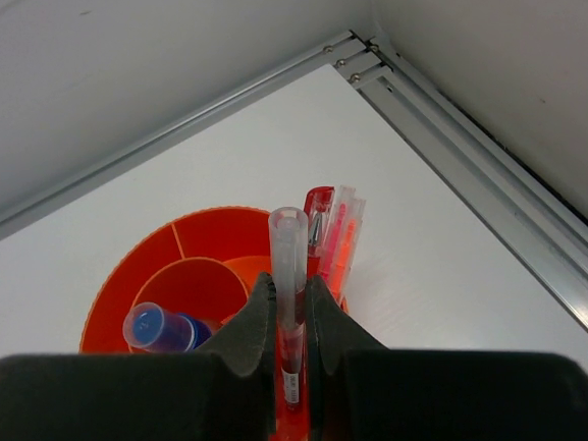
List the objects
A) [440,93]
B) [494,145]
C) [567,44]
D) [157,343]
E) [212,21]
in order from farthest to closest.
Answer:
[440,93]
[212,21]
[494,145]
[567,44]
[157,343]

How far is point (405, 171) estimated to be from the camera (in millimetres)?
341

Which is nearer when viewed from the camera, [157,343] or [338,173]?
[157,343]

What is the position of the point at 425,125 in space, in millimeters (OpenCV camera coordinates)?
(126, -91, 381)

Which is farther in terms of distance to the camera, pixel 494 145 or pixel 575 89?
pixel 494 145

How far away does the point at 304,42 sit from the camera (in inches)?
18.19

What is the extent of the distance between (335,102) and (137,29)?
0.656ft

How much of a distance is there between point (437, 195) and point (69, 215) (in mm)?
343

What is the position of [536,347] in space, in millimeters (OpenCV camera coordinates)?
(159, 83, 258)

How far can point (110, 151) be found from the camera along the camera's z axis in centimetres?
44.7

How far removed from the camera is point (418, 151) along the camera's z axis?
0.364m

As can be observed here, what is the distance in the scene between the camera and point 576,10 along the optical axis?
0.855ft

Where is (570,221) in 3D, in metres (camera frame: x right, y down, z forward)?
(0.222, 0.001, 0.317)

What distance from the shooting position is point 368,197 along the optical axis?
13.23 inches

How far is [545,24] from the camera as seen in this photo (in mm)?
285

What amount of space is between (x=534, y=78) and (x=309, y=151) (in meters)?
0.194

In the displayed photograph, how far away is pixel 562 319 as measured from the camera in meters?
0.264

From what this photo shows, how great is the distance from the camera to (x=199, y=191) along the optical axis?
0.374m

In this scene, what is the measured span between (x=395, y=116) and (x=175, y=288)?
0.279m

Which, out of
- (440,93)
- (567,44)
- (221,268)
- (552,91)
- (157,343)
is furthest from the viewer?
(440,93)

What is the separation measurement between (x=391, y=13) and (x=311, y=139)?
195 mm

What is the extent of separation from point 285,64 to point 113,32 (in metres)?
0.180

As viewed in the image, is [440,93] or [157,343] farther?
[440,93]
